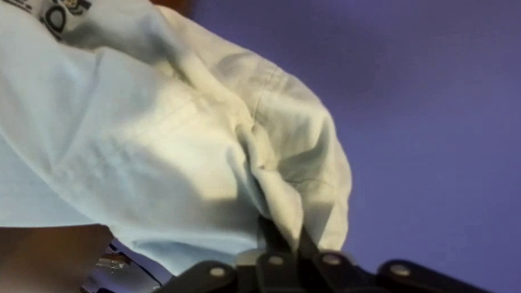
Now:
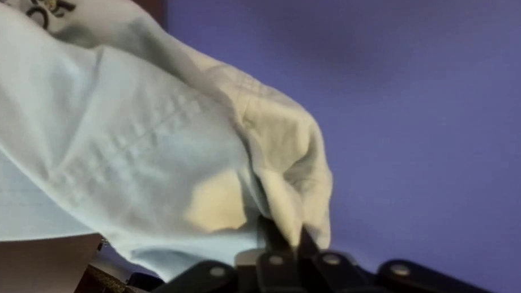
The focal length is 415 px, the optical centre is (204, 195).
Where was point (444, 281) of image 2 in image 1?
on the gripper
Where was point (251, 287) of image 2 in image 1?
on the gripper
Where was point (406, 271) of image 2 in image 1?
on the gripper
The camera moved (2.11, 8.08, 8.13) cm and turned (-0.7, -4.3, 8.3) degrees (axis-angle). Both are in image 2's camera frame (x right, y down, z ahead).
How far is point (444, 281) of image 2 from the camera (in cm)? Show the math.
Same point in image 1: it moves with the camera, so can't triangulate
Estimated depth ≈ 11.5 cm
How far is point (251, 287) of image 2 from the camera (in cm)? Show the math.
Same point in image 1: it moves with the camera, so can't triangulate
Estimated depth ≈ 12.2 cm
